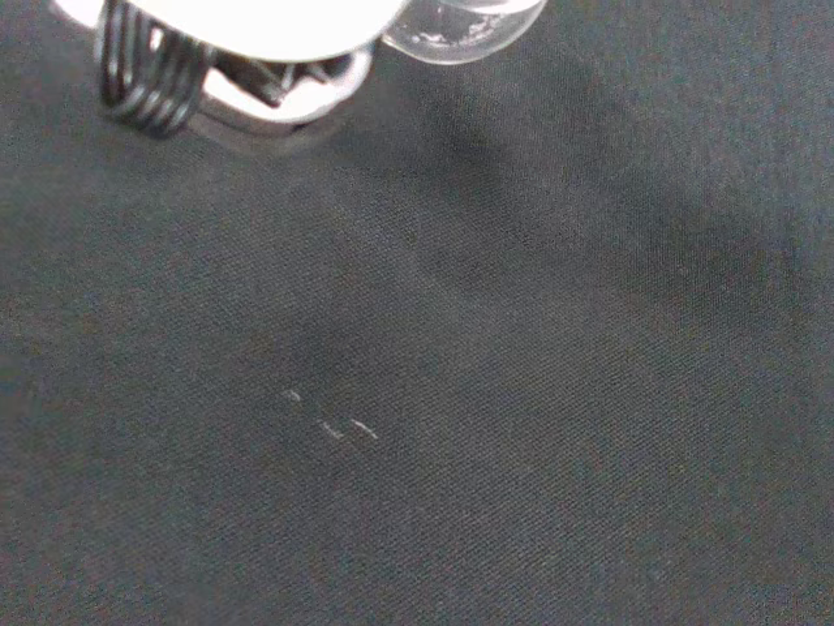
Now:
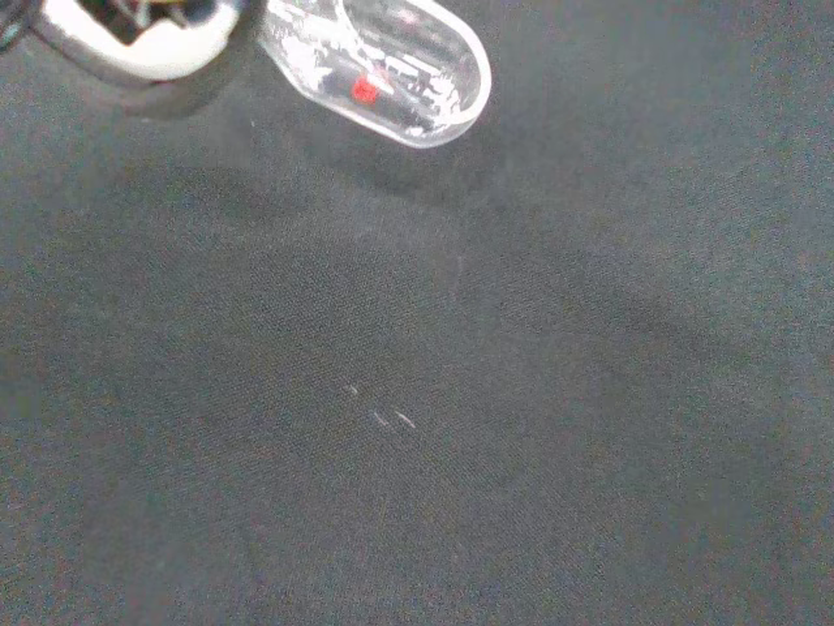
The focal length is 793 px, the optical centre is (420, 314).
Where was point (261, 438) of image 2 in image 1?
[178, 465]
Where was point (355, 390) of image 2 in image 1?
[297, 396]
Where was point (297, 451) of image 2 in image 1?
[227, 477]
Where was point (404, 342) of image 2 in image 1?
[351, 327]
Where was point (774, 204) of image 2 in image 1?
[753, 139]
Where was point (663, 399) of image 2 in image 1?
[652, 374]
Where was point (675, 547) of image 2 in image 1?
[677, 545]
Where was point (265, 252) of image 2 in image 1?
[164, 222]
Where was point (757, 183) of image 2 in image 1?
[734, 115]
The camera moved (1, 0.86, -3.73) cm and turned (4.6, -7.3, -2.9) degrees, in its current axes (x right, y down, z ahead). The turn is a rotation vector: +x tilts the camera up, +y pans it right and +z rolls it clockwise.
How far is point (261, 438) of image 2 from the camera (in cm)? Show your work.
Match in image 1: (178, 465)
Lens distortion: small
With the camera's turn undone = (178, 465) rotated by (-4.6, 7.3, 2.9) degrees = (273, 517)
Disparity in y = 517 - 438 = 79 px
Pixels from centre = 517 - 314 = 203 px
Depth = (focal length * move down - pixels from centre * move ahead) / disparity = (793 * 0.86 - 203 * (-3.73)) / 79 = (681.98 - (-757.19)) / 79 = 1439.17 / 79 = 18.2 cm
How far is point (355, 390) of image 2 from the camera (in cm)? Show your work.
Match in image 1: (297, 396)
Lens distortion: small
With the camera's turn undone = (297, 396) rotated by (-4.6, 7.3, 2.9) degrees = (393, 456)
Disparity in y = 456 - 390 = 66 px
Pixels from centre = 456 - 314 = 142 px
Depth = (focal length * move down - pixels from centre * move ahead) / disparity = (793 * 0.86 - 142 * (-3.73)) / 66 = (681.98 - (-529.66)) / 66 = 1211.64 / 66 = 18.4 cm
